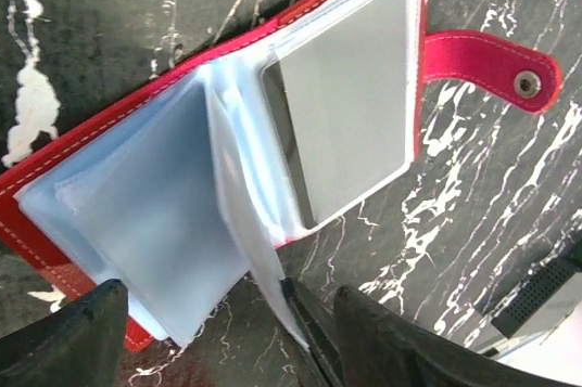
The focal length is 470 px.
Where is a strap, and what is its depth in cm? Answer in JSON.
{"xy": [469, 56], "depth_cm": 16.9}
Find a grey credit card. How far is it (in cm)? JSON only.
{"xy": [334, 85], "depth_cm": 15.6}
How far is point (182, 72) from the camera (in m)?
0.136
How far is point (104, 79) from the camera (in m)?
0.127
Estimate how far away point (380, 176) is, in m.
0.201
